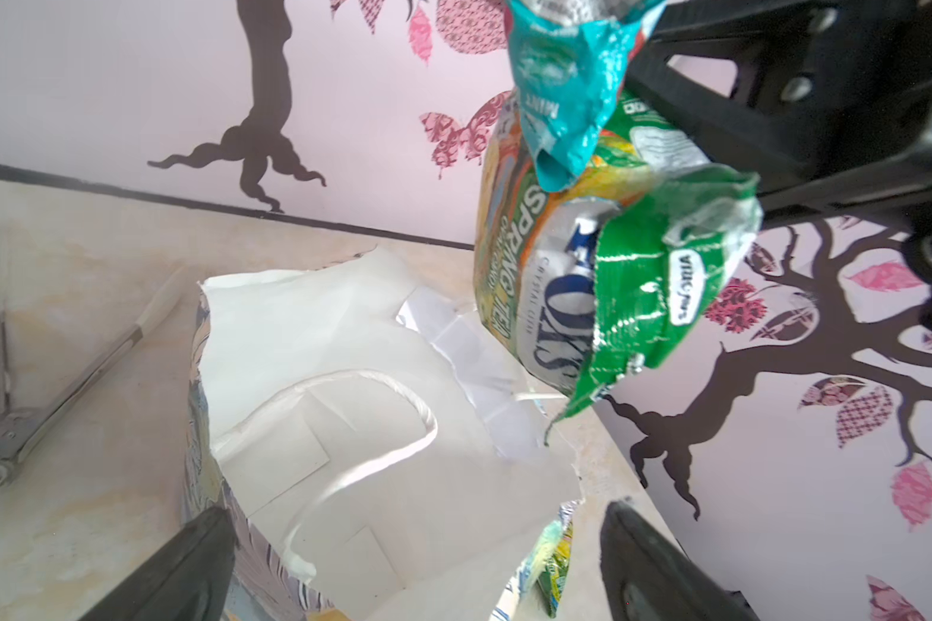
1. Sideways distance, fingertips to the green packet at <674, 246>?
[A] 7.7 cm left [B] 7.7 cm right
B
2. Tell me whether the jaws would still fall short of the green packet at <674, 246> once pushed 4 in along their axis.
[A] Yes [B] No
B
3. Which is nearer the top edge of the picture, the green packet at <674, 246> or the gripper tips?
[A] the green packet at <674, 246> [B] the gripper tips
A
